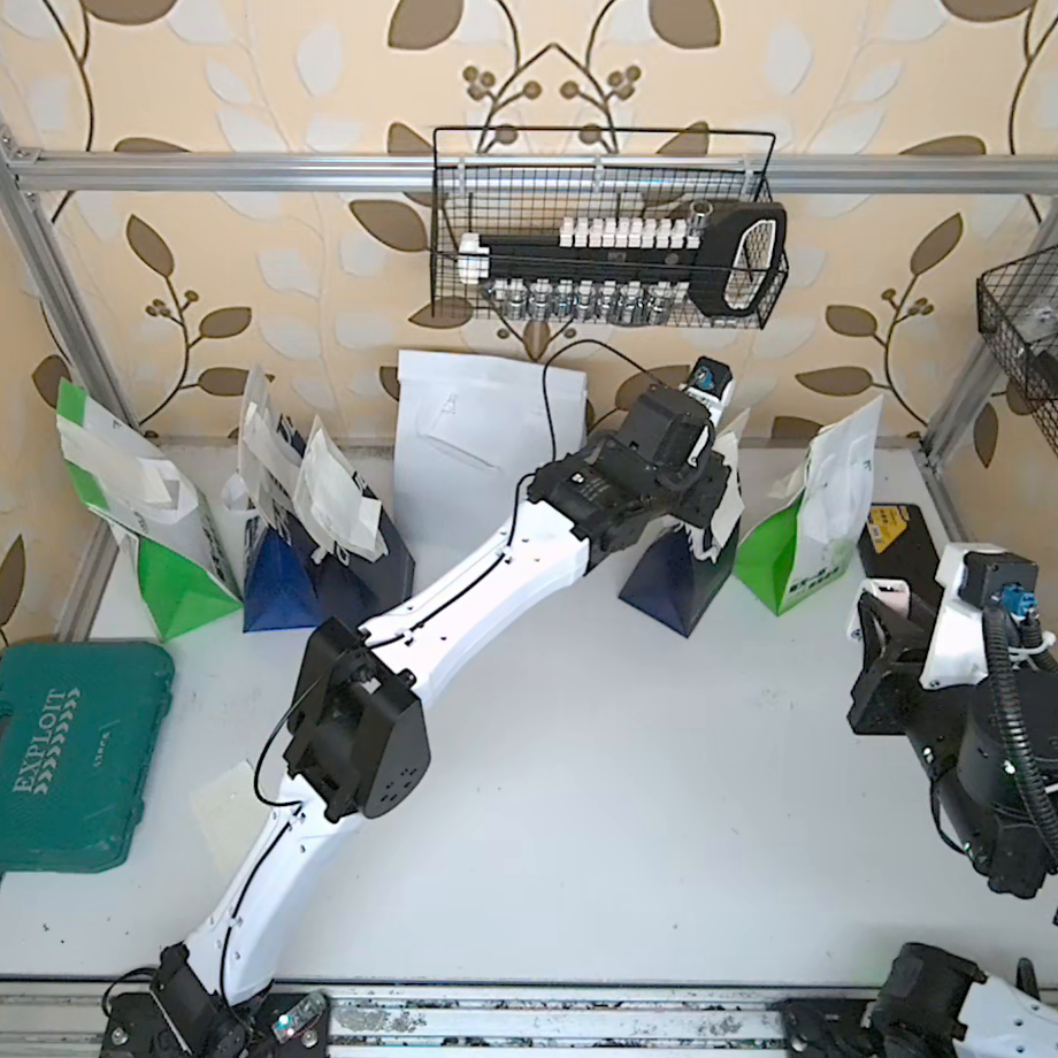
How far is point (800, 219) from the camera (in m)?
0.992
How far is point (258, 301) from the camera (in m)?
1.084
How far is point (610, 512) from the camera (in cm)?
63.9
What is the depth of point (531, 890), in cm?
85.6
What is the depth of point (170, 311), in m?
1.103
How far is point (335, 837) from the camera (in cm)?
60.8
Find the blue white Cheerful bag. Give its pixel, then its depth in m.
(282, 589), 1.008 m
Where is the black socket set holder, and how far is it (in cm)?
(725, 258), 84.7 cm
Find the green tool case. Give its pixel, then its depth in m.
(56, 769), 0.872 m
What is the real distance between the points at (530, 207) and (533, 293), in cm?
13.2
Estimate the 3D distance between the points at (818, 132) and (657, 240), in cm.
25.0
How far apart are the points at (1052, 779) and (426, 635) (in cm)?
35.9
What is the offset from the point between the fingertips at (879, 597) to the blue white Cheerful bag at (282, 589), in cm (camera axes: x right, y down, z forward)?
-53.0, 2.2, 38.5
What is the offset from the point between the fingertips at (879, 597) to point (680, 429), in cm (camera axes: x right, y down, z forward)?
-13.5, -12.9, 4.8
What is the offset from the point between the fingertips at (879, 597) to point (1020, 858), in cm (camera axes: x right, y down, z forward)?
0.0, 12.8, -16.4
